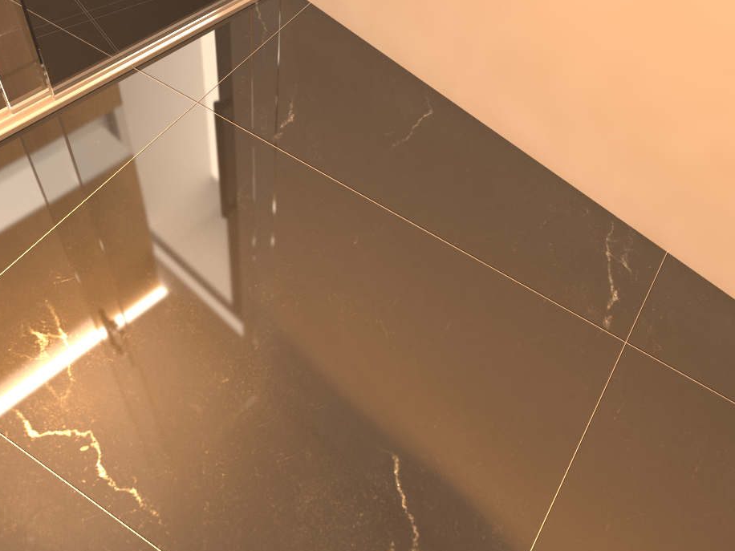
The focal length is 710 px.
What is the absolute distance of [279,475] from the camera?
4.87 ft

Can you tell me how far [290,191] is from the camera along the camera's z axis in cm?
190

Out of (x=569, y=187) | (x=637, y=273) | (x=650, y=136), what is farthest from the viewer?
(x=569, y=187)

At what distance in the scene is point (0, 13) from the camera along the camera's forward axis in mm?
1684

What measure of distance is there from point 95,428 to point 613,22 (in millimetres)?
1471

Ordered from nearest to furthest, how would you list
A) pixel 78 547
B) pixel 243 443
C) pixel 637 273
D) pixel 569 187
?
pixel 78 547 < pixel 243 443 < pixel 637 273 < pixel 569 187

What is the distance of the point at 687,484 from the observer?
1595 millimetres

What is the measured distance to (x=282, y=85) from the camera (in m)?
2.11

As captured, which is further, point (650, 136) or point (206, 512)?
point (650, 136)

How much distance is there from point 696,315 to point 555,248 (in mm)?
392

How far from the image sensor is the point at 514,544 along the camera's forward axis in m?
1.47

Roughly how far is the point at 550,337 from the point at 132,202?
110cm

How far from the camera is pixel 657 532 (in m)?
1.53

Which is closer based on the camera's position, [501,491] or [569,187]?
[501,491]

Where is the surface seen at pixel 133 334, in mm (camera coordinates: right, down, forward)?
(-535, 134, 1615)

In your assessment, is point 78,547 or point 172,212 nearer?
point 78,547

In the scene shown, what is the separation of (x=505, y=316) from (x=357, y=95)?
824 millimetres

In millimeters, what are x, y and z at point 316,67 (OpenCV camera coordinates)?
(-156, -634, 2174)

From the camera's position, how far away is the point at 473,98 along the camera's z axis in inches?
82.8

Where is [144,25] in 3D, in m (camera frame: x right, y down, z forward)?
(-0.63, -0.71, 2.02)

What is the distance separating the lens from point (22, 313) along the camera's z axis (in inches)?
63.3

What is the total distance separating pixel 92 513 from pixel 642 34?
1.57 m

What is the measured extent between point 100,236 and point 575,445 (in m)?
1.23
